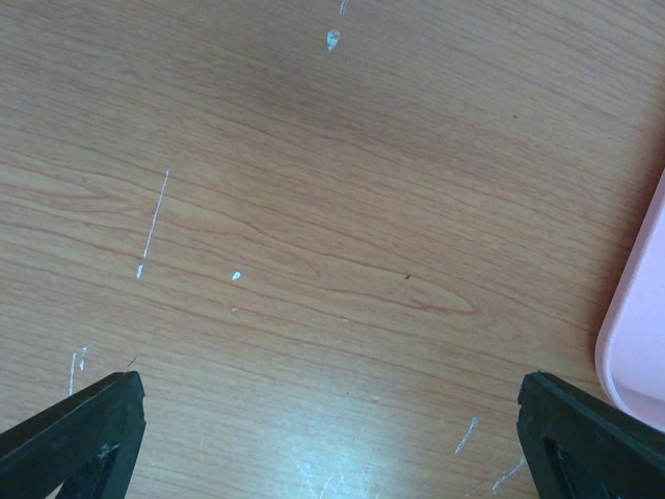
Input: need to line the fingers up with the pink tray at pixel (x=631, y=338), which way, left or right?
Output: It's right for the pink tray.
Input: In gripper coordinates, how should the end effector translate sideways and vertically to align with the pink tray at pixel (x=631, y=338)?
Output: Move 14.1 cm to the right and 4.5 cm down.
